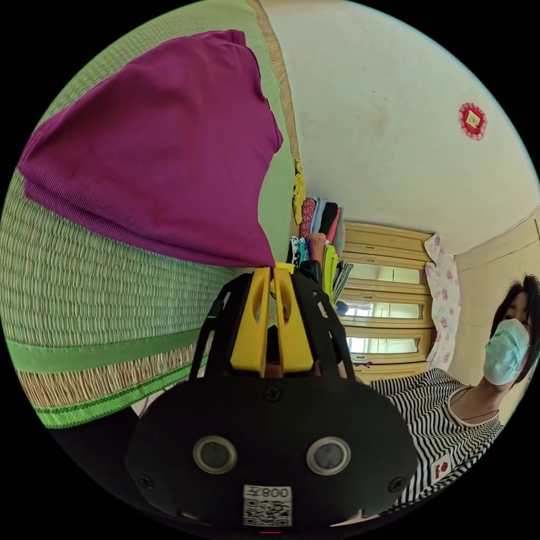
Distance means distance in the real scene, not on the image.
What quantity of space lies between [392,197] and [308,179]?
2.683ft

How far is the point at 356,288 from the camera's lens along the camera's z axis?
155.3 centimetres

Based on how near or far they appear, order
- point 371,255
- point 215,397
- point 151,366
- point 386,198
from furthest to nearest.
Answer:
1. point 371,255
2. point 386,198
3. point 151,366
4. point 215,397

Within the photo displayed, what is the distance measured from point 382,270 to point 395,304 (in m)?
0.419

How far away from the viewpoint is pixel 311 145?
0.832 metres

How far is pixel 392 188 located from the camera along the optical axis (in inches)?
39.45

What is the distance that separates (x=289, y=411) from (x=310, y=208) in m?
1.319

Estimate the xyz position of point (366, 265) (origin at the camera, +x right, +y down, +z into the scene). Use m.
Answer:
(1.034, -0.108, 1.563)

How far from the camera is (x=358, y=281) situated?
155.8 centimetres

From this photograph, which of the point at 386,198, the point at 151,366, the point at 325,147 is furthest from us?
the point at 386,198

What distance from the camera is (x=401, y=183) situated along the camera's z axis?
2.994 feet

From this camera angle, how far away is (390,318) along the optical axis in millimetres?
1423

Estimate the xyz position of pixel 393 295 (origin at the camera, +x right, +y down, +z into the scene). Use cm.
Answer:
(133.7, 21.2, 144.3)

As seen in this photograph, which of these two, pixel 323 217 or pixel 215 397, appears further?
pixel 323 217

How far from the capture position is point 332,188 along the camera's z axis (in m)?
1.213

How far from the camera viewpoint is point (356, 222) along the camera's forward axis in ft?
5.392

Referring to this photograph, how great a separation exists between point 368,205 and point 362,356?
156.8 centimetres

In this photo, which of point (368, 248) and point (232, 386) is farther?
point (368, 248)

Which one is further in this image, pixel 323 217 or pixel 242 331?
pixel 323 217

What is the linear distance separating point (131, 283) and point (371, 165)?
4.582ft

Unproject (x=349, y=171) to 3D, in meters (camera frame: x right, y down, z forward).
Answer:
(0.598, -0.803, 0.983)

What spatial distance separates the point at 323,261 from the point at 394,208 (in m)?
1.245

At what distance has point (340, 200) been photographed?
135.9cm
